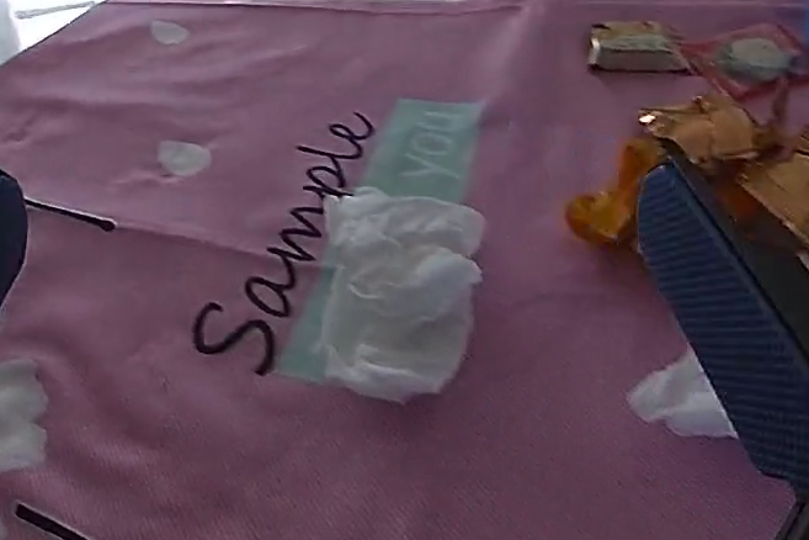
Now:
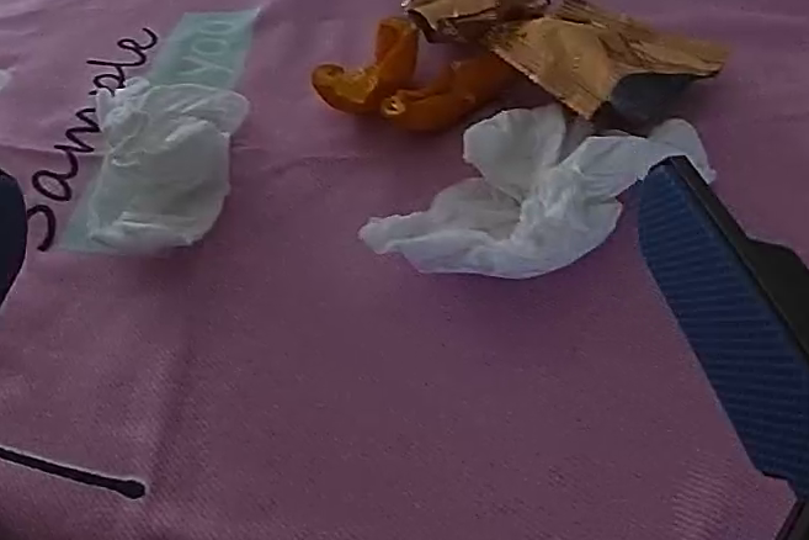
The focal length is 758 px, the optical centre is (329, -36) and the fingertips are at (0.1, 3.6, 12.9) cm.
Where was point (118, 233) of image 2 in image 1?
[362, 376]
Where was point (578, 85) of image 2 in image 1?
out of view
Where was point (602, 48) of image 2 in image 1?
out of view
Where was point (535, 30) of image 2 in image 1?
[792, 173]
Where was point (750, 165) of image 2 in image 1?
out of view
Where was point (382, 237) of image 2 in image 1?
[651, 405]
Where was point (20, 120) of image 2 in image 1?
[226, 212]
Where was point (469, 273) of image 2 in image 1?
[722, 438]
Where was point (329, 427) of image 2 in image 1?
out of view
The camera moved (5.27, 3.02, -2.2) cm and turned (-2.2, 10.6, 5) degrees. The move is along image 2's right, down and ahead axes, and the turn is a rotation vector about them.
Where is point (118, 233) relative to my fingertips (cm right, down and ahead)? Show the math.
Match in image 1: (362, 376)
Lens distortion: too large to triangulate
Depth by eye ≈ 25.5 cm
Right of the camera ≈ -7.6 cm
Down from the camera ≈ 9.7 cm
Offset = (right, down, depth) - fingertips = (-7.6, 9.7, 25.5) - (0.1, 3.6, 12.9) = (-7.7, 6.1, 12.6) cm
Would closing now pinch that exact spot? no
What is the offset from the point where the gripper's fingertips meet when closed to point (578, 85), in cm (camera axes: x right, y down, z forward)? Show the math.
Match in image 1: out of view, so can't triangulate
Depth by eye ≈ 26.8 cm
Right of the camera ≈ 9.2 cm
Down from the camera ≈ 4.5 cm
Offset = (right, down, depth) - fingertips = (9.2, 4.5, 26.8) - (0.1, 3.6, 12.9) = (9.1, 0.9, 13.9) cm
Would closing now pinch that exact spot? no
